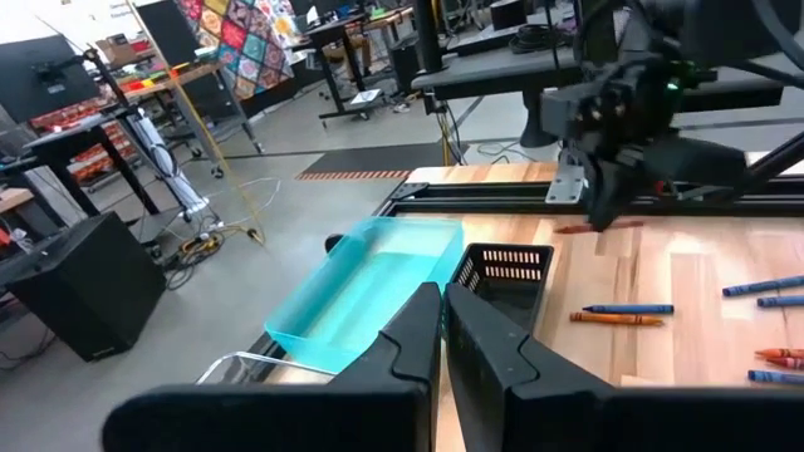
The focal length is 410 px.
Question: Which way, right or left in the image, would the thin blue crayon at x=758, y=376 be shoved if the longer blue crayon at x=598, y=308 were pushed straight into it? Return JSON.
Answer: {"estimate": "right"}

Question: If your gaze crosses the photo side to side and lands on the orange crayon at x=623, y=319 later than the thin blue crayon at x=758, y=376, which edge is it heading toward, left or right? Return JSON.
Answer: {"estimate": "left"}

